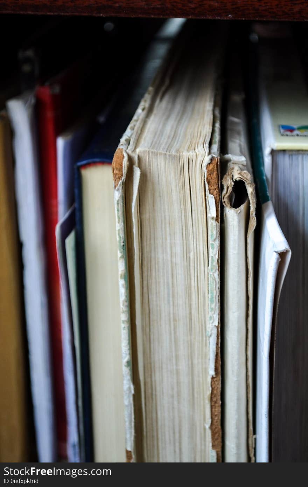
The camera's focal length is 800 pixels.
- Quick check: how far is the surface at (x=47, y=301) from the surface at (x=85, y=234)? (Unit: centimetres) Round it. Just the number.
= 6
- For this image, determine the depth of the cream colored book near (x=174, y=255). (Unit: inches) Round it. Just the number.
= 14
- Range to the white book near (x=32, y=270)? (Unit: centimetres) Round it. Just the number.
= 42
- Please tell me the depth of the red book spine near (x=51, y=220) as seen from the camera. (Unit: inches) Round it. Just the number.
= 16
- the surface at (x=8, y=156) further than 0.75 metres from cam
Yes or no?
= No
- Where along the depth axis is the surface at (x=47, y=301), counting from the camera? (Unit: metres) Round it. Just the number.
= 0.43
